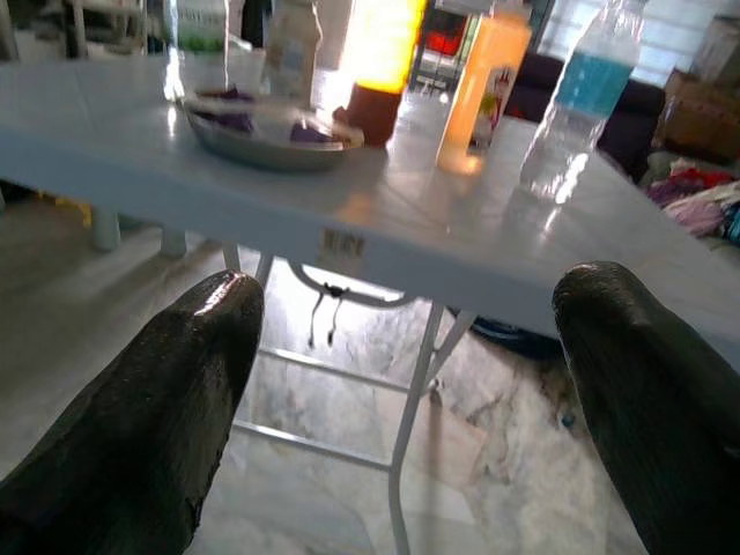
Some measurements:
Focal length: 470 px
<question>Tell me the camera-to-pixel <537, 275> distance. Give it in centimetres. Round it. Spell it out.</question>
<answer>thirty-three centimetres</answer>
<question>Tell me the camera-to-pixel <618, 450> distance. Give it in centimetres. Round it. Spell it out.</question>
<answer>eight centimetres</answer>
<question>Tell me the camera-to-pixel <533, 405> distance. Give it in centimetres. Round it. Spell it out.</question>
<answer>one hundred thirty-two centimetres</answer>
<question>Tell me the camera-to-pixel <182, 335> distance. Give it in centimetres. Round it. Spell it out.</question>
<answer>seven centimetres</answer>
